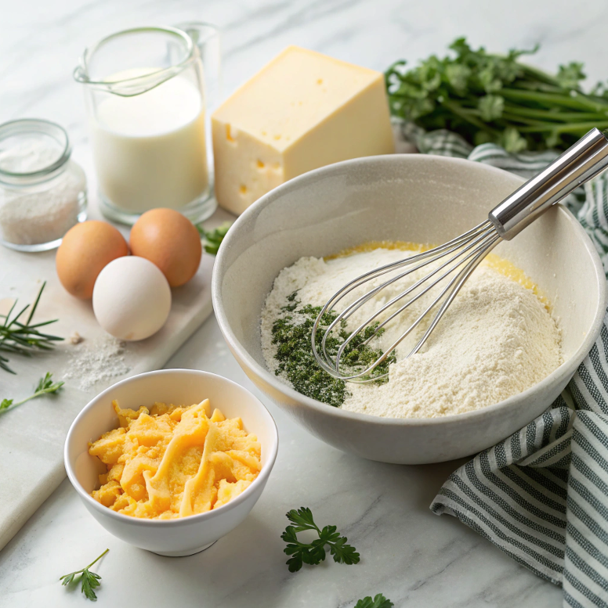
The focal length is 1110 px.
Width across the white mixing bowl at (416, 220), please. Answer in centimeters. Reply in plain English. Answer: The white mixing bowl at (416, 220) is approximately 22.7cm in width.
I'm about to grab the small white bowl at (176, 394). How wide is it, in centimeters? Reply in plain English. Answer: The real width of the small white bowl at (176, 394) is roughly 10.7cm.
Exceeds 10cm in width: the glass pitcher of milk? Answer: nope
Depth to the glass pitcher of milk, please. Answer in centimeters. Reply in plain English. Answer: The estimated depth of the glass pitcher of milk from the camera is 74.8cm.
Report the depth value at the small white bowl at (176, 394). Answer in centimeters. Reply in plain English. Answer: The camera is separated from the small white bowl at (176, 394) by 59.7cm.
